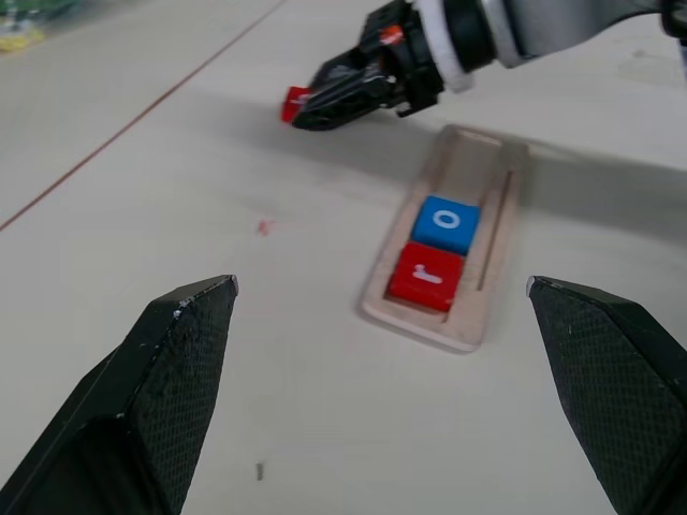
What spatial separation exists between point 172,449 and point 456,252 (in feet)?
0.592

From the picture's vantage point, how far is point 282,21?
381 mm

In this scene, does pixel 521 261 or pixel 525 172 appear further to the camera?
pixel 525 172

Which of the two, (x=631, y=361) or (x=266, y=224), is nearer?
(x=631, y=361)

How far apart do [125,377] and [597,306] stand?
0.261 feet

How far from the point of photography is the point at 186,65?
326mm

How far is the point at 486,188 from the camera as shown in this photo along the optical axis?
25.5 centimetres

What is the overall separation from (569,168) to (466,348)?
16.0cm

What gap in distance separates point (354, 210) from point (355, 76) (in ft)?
0.273

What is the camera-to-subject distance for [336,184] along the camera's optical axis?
25.1cm

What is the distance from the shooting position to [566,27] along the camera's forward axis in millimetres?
201

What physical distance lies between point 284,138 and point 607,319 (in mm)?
234

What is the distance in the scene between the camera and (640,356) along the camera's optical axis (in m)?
0.065

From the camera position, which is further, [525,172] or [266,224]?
[525,172]

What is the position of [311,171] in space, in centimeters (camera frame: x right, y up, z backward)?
(-2.0, 5.3, -25.6)

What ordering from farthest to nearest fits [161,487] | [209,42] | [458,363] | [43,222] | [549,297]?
[209,42], [43,222], [458,363], [549,297], [161,487]

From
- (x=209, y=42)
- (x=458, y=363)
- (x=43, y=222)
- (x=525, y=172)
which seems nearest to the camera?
(x=458, y=363)

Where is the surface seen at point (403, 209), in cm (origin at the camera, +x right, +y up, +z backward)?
(3.3, 2.8, -24.1)

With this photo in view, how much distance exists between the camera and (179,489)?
6.9 cm

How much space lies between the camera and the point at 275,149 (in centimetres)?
26.6

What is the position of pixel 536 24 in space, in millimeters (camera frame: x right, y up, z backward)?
(94, 115, -205)

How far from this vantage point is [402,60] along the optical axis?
9.42 inches

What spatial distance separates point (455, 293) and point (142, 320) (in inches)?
6.29
